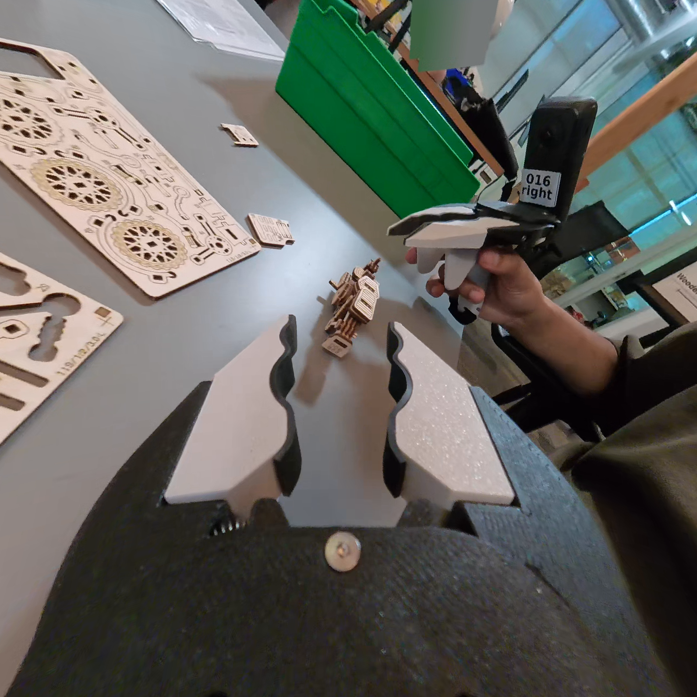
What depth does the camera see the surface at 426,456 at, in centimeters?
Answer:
about 7 cm
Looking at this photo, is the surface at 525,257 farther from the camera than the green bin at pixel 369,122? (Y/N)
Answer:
Y
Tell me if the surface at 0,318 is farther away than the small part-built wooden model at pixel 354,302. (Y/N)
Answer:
N
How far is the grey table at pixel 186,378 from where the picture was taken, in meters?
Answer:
about 0.14 m
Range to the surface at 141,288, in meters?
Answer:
about 0.14 m
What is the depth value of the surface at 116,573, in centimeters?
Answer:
about 5 cm
